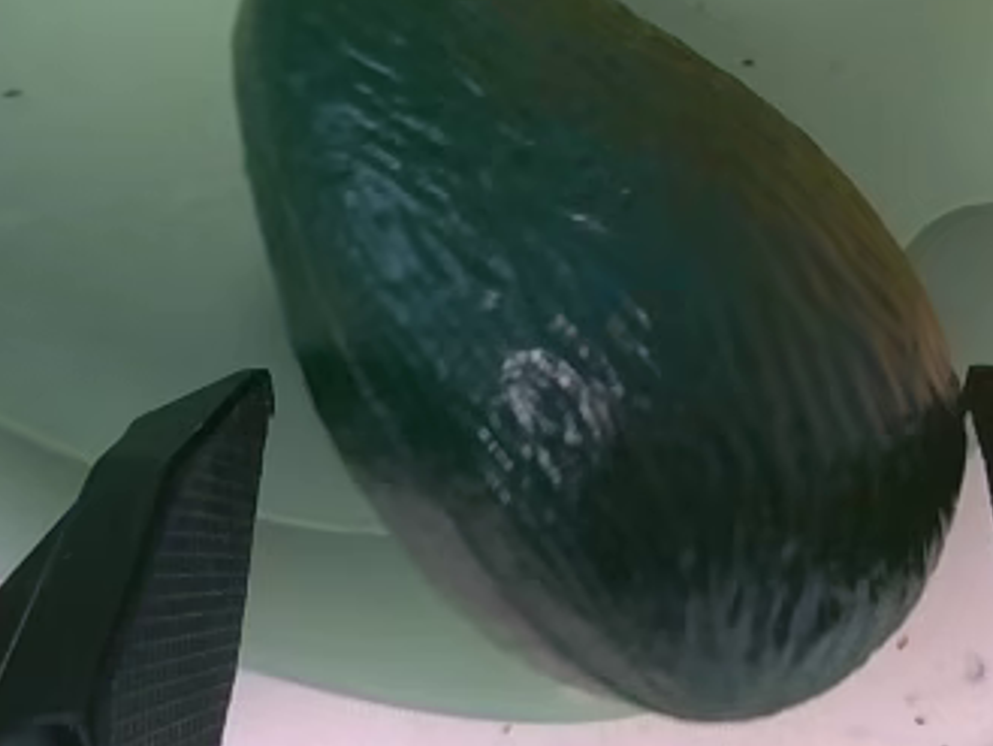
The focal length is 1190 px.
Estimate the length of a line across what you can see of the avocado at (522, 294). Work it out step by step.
Real span ~ 8.4 cm
Edge pixels: (233, 95), (929, 574)
Apparent span = sqrt((929 - 233)**2 + (574 - 95)**2) = 845 px
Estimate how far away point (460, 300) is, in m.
0.10
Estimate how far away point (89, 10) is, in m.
0.14
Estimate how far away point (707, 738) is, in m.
0.17
